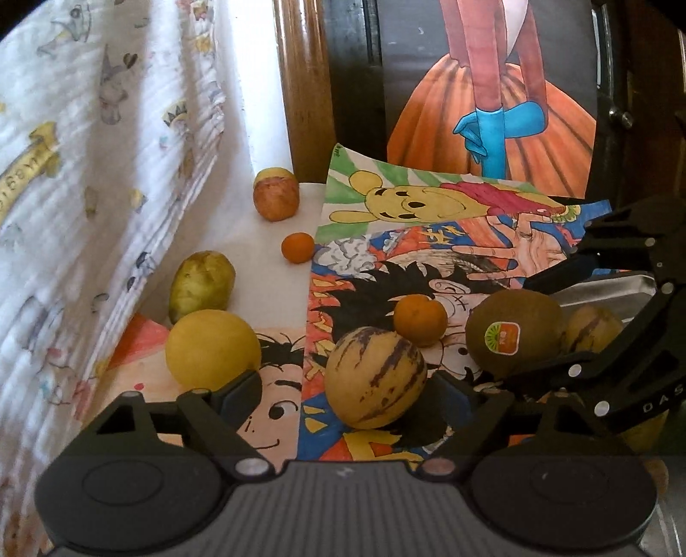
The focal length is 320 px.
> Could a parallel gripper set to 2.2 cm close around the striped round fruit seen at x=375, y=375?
No
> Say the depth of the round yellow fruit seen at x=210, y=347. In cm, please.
I'd say 16.1 cm.
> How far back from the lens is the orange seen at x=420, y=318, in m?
That's 0.198 m.
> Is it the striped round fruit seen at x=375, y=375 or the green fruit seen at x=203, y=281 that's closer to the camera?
The closer one is the striped round fruit.
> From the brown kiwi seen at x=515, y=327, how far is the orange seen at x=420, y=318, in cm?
Roughly 6.2 cm in a straight line.
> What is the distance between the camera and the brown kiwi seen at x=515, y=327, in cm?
It's about 15.5 cm away.
